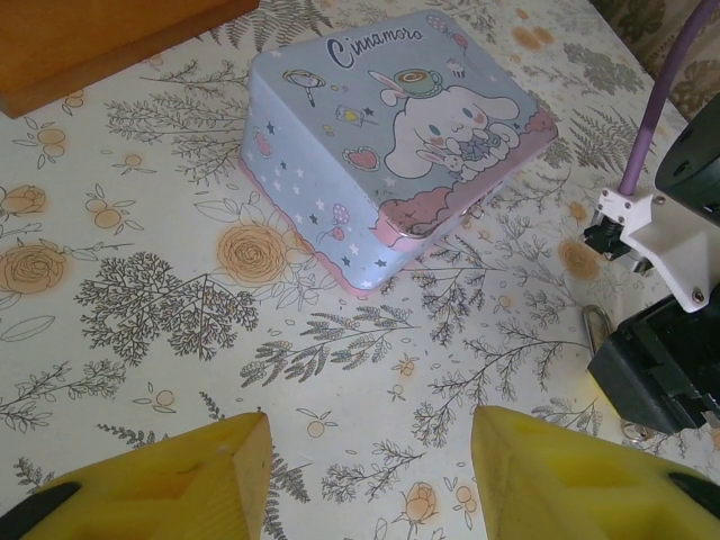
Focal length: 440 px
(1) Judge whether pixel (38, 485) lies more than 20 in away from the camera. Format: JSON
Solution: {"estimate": false}
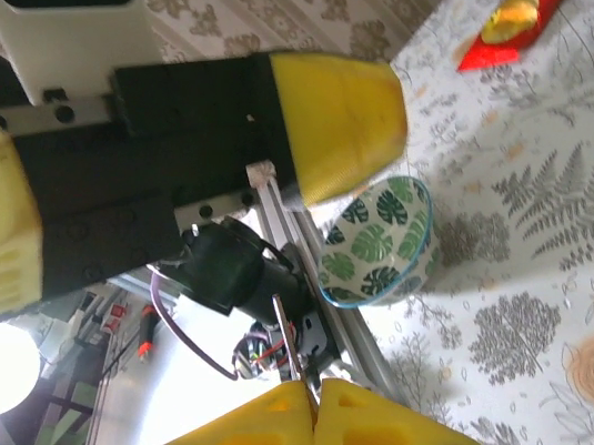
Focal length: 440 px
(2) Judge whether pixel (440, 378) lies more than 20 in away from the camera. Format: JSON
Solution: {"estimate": false}
